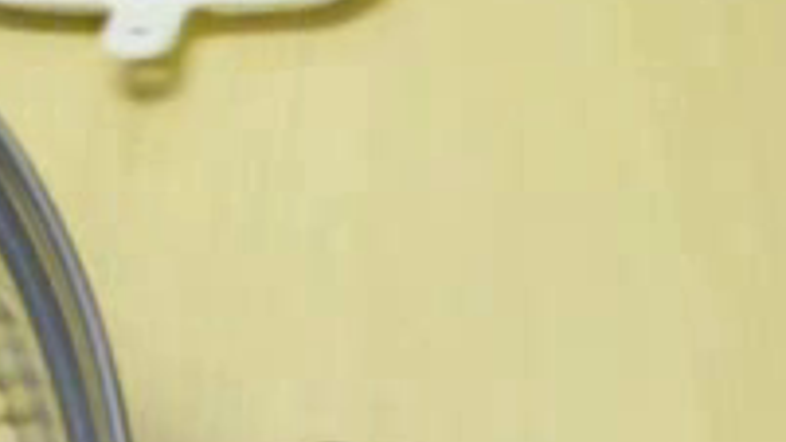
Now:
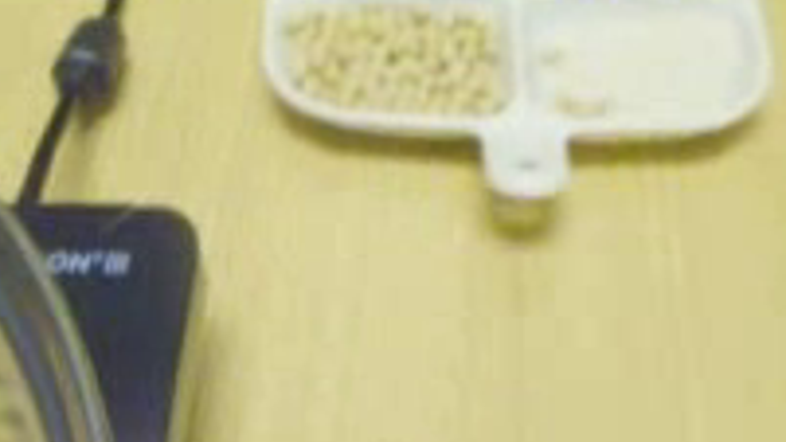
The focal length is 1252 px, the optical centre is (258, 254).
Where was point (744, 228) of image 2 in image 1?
[366, 89]
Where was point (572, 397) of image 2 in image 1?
[159, 226]
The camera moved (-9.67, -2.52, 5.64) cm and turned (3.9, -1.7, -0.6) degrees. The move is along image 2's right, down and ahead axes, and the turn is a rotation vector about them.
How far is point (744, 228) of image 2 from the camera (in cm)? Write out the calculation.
In image 1: (366, 89)
Lens distortion: too large to triangulate
Depth by eye ≈ 33.9 cm
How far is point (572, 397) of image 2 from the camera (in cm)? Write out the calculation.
In image 1: (159, 226)
Lens distortion: too large to triangulate
Depth by eye ≈ 30.6 cm
